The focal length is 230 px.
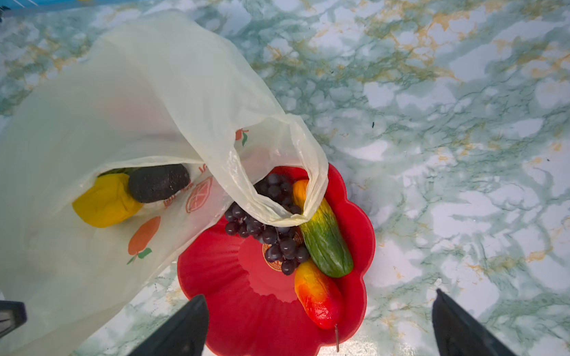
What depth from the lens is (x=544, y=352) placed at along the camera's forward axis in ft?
0.754

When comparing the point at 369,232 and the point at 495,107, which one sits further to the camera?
the point at 495,107

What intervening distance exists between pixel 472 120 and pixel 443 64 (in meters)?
0.093

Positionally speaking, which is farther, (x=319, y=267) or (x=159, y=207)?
(x=159, y=207)

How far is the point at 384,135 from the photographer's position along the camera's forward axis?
1.063 feet

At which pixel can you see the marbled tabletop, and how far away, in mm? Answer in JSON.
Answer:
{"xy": [487, 136], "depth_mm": 283}

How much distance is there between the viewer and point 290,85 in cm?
38.0

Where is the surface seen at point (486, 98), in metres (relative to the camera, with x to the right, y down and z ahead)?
(0.293, -0.109, 0.291)

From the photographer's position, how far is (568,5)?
0.915ft

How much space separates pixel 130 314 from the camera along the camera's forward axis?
388mm

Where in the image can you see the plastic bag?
(132, 83)

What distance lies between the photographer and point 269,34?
0.407 meters

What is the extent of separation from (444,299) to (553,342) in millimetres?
330

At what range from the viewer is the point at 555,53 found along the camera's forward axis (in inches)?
10.81

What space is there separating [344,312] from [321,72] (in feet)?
1.081

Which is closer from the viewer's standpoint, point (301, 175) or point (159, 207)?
point (301, 175)

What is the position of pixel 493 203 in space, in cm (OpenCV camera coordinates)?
(28.0, 3.2, 26.9)

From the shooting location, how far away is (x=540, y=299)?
0.238 metres

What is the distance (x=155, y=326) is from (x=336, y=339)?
0.278 meters
